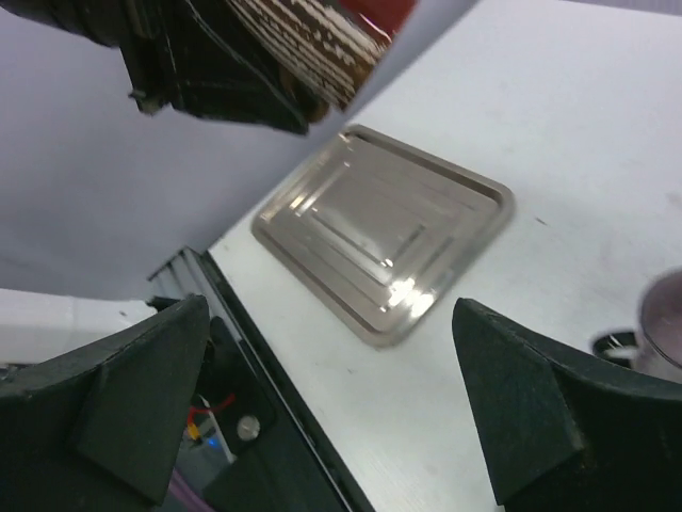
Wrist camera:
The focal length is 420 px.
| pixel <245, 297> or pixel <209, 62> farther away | Pixel <245, 297> |
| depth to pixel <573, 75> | 577 mm |
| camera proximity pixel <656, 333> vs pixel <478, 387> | Pixel <478, 387> |
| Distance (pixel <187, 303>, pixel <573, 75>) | 639 mm |
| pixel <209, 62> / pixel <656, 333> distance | 382 mm |
